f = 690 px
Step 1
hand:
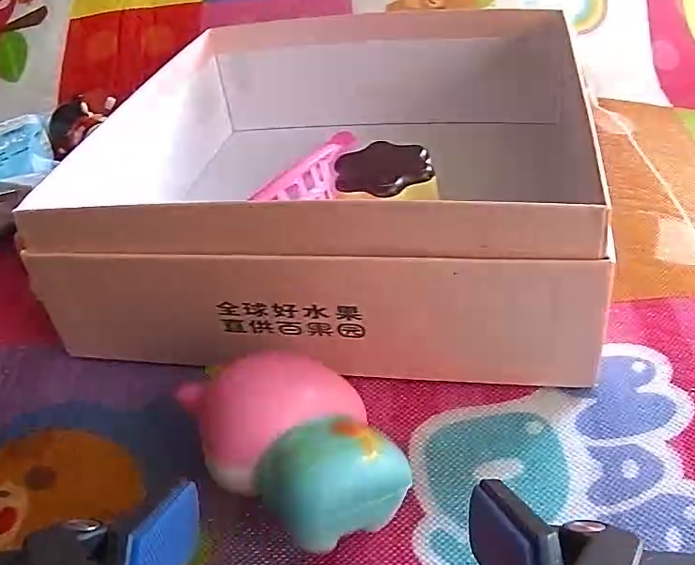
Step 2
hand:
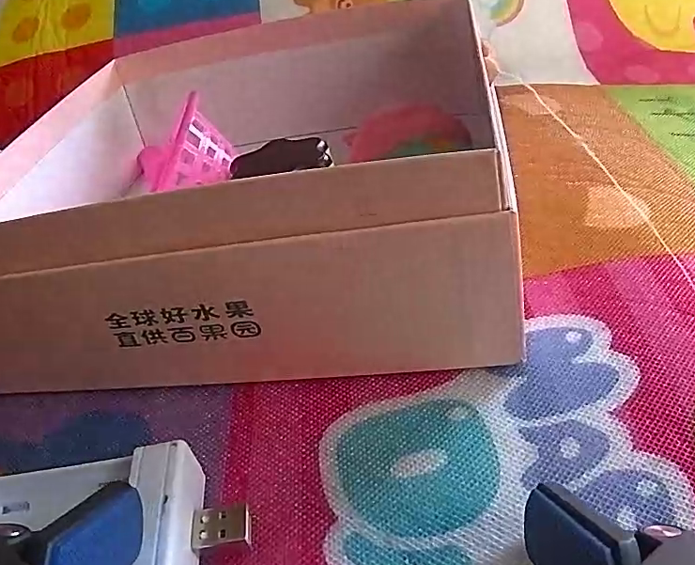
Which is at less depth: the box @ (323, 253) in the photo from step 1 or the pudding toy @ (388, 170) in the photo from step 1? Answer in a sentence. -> Comparing the box @ (323, 253) in the photo from step 1 with the pudding toy @ (388, 170) in the photo from step 1, the nearer to the camera is the box.
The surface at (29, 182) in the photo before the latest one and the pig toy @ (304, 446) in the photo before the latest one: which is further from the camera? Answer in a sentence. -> Depth comparison of the surface at (29, 182) in the photo before the latest one and the pig toy @ (304, 446) in the photo before the latest one: the farther is the surface at (29, 182) in the photo before the latest one.
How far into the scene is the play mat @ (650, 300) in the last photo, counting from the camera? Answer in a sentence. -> The scene depth at the play mat @ (650, 300) in the last photo is 8.4 inches.
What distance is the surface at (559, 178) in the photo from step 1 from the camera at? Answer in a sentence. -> From the lens, the surface at (559, 178) in the photo from step 1 is about 12.7 inches away.
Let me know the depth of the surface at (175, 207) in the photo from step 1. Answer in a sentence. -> The distance from the camera to the surface at (175, 207) in the photo from step 1 is 8.3 inches.
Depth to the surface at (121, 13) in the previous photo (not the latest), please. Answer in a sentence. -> In camera coordinates, the surface at (121, 13) in the previous photo (not the latest) has a depth of 17.6 inches.
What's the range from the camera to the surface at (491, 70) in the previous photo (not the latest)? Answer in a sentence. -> Looking through the camera, the surface at (491, 70) in the previous photo (not the latest) is about 14.0 inches away.
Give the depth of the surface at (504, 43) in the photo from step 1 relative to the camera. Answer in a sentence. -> The camera is separated from the surface at (504, 43) in the photo from step 1 by 13.6 inches.
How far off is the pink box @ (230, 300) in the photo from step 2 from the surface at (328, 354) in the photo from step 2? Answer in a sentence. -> A string stretched from the surface at (328, 354) in the photo from step 2 to the pink box @ (230, 300) in the photo from step 2 would measure 1.3 inches.
